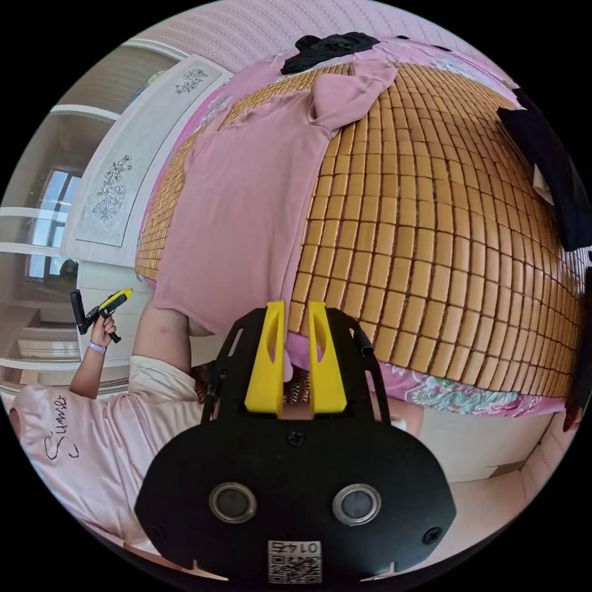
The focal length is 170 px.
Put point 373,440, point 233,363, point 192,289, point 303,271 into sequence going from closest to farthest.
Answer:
1. point 373,440
2. point 233,363
3. point 303,271
4. point 192,289

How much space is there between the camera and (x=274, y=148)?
229 millimetres

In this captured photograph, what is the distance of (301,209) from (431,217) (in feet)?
0.507

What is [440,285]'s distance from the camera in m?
0.131

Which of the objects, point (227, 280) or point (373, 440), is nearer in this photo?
point (373, 440)

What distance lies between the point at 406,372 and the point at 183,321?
480 millimetres

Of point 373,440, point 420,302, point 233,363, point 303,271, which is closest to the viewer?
point 373,440

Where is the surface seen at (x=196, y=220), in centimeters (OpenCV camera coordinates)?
(-20.4, -17.0, 30.9)

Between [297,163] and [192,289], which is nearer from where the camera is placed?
[297,163]

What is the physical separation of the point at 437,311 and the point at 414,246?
6.8cm

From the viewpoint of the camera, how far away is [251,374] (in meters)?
0.070

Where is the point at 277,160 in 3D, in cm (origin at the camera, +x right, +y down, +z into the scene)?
(-2.6, -22.9, 22.8)

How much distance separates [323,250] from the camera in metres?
0.196

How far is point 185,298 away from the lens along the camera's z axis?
1.036 ft

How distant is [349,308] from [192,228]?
0.346 metres

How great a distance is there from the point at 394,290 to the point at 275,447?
16.6 centimetres

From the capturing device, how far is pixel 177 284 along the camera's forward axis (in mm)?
327

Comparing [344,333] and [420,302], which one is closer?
[344,333]

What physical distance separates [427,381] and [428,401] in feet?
0.120

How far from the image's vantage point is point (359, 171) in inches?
6.84

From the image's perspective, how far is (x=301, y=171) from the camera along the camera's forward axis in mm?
207

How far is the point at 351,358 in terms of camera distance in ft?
0.245

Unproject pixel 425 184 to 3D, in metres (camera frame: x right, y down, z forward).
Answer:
(0.148, -0.130, 0.133)
